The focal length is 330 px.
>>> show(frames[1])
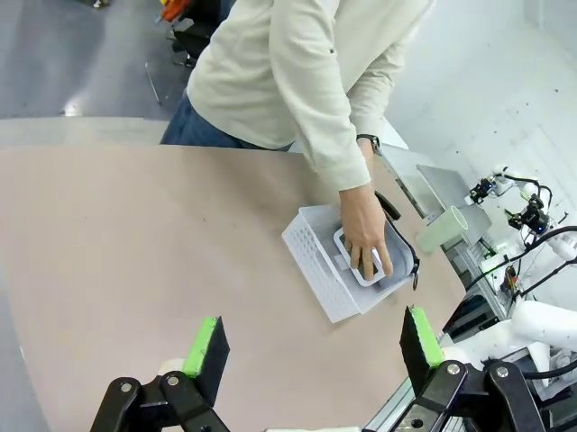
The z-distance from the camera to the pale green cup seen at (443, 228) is 92 centimeters.
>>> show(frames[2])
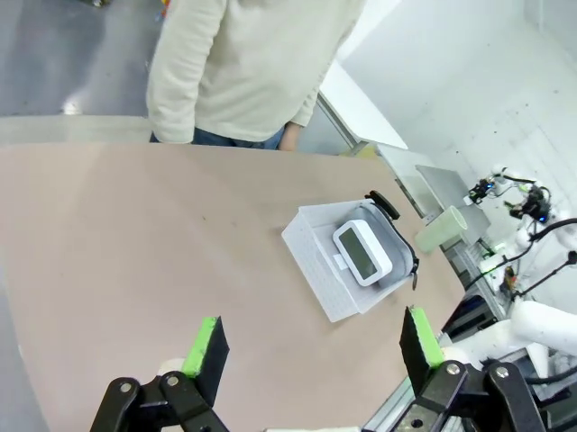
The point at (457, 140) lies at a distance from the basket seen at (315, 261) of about 293 centimeters.
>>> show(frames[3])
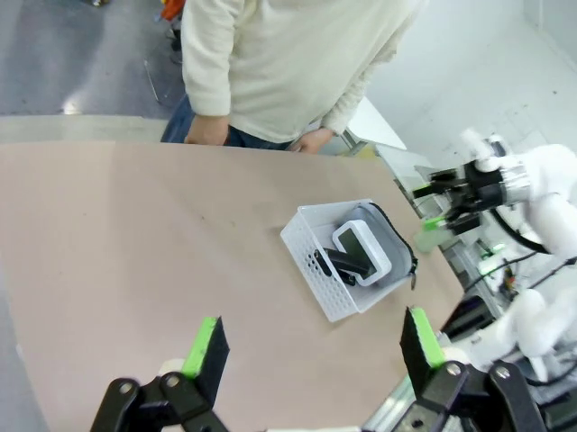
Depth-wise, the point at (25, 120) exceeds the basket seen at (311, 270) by 67 centimeters.
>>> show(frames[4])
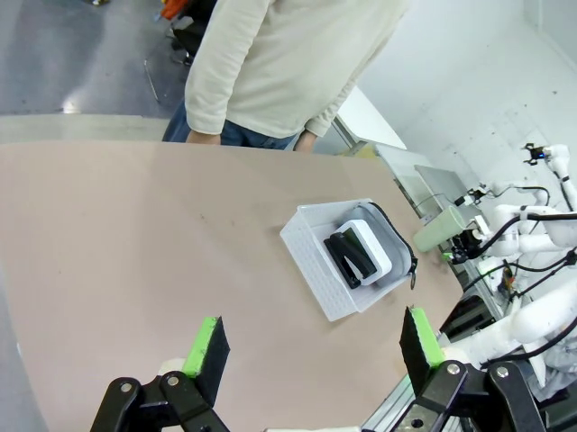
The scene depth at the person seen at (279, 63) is 63 centimeters.
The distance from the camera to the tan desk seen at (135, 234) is 43 centimeters.
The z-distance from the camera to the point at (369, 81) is 241 centimeters.
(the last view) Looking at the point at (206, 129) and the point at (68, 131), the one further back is the point at (68, 131).
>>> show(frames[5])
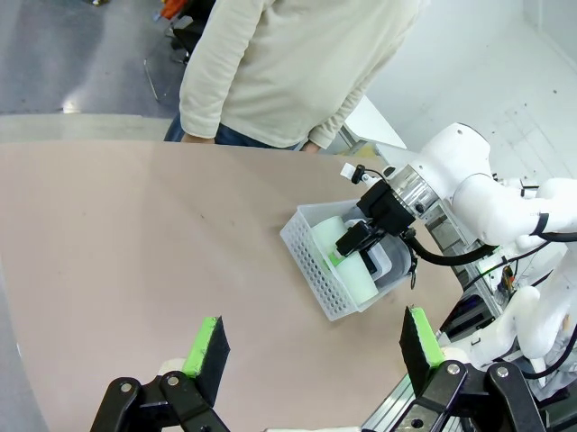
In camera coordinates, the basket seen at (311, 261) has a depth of 57 centimeters.
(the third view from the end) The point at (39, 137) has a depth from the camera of 126 centimeters.
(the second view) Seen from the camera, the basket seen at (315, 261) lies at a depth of 57 centimeters.
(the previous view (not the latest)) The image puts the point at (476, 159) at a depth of 278 centimeters.
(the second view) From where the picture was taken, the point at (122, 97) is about 178 centimeters away.
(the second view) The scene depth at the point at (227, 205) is 58 centimeters.
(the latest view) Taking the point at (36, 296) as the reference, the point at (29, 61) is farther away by 112 centimeters.
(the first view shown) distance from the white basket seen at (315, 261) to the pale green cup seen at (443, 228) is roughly 56 centimeters
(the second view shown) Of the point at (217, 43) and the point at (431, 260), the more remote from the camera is the point at (431, 260).
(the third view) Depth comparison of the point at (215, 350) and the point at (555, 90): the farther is the point at (555, 90).
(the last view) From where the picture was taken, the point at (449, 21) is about 202 centimeters away.
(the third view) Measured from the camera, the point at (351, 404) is 48 centimeters away.
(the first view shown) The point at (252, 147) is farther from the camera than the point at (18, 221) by 47 centimeters.
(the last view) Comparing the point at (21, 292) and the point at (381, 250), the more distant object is the point at (381, 250).
